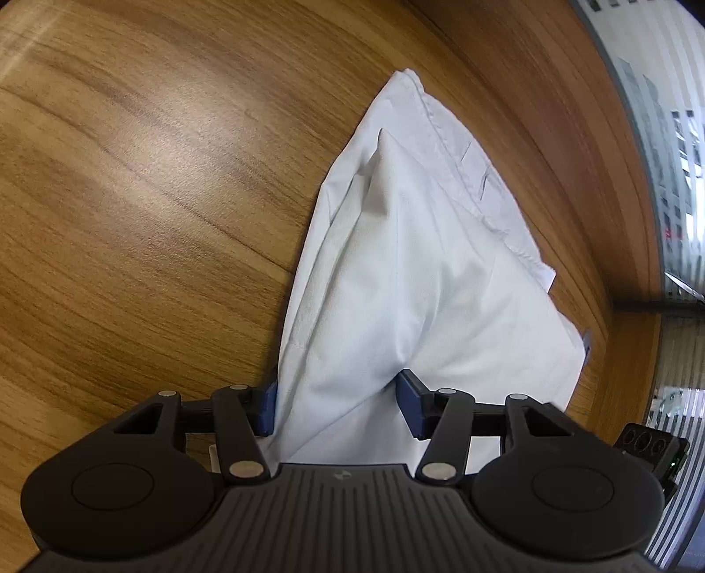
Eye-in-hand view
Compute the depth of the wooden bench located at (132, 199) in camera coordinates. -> Around 5 in.
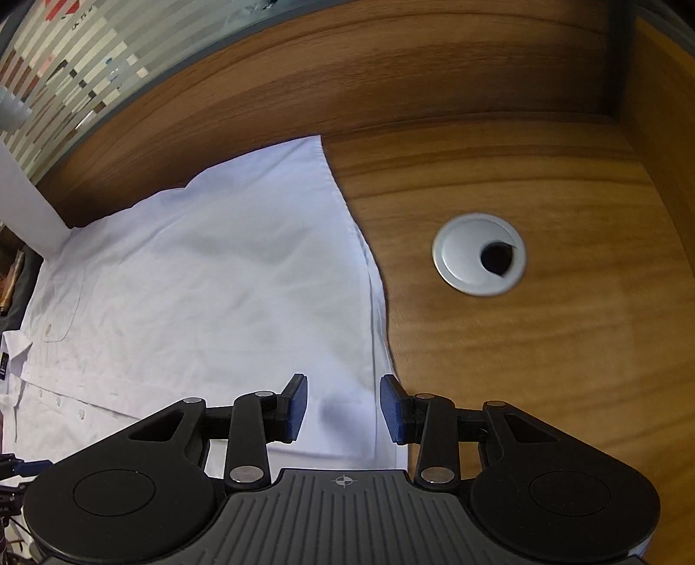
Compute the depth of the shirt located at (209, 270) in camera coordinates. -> Around 9 in.
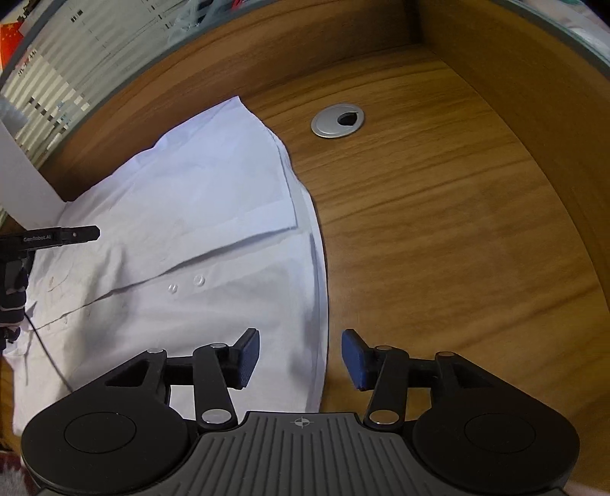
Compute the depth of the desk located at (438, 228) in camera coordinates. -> Around 8 in.
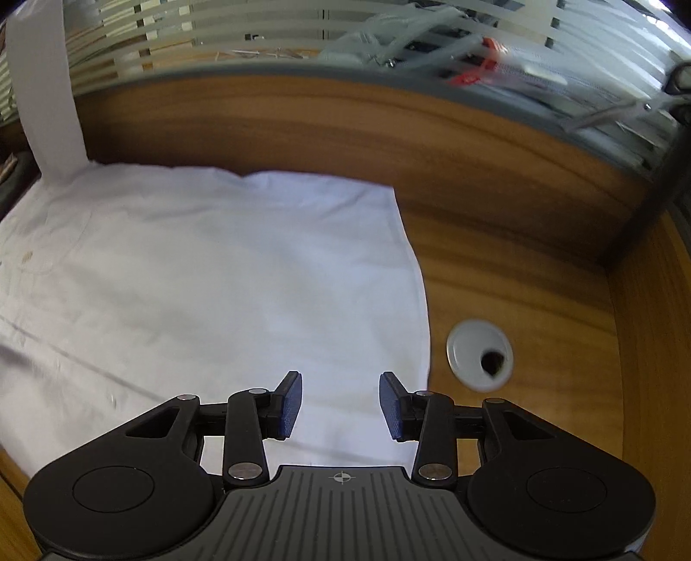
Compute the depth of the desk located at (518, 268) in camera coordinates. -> Around 10 in.
